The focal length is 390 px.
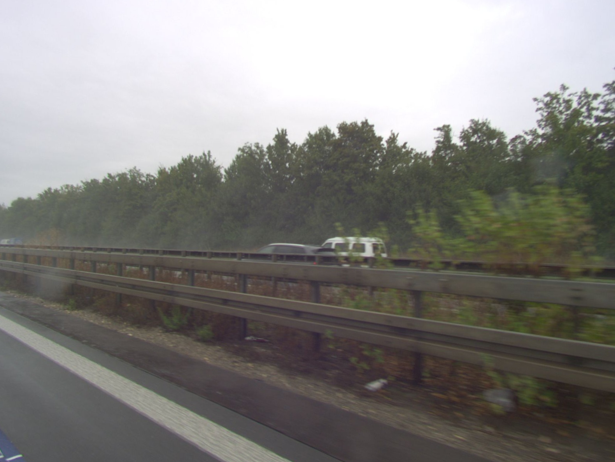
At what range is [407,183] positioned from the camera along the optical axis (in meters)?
31.2

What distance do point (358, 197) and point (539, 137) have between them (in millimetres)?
15139

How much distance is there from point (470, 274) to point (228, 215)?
42026 millimetres

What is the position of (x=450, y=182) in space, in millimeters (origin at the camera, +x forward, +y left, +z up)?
(33183, -12010, 3960)

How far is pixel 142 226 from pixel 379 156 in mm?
35701

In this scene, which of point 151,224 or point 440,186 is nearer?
point 440,186

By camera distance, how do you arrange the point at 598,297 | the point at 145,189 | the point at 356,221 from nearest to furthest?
1. the point at 598,297
2. the point at 356,221
3. the point at 145,189

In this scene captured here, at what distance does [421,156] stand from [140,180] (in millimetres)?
51538

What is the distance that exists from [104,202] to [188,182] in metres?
23.2

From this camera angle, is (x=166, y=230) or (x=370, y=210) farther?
(x=166, y=230)

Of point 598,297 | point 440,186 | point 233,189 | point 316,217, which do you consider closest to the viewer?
point 598,297

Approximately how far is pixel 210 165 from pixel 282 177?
1524 cm

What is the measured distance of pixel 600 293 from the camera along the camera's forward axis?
3.00m

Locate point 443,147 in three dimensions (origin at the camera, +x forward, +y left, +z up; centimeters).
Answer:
(3434, -1179, 708)

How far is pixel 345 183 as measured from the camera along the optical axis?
36336mm

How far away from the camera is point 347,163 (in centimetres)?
3664

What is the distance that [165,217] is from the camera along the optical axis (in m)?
52.7

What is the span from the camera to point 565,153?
86.0 feet

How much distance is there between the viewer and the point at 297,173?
147 feet

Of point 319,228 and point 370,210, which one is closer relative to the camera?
point 370,210

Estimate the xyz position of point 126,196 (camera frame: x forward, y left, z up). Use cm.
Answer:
(6140, 2928, 545)

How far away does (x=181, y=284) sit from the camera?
1052 cm

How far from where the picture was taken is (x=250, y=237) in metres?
41.2
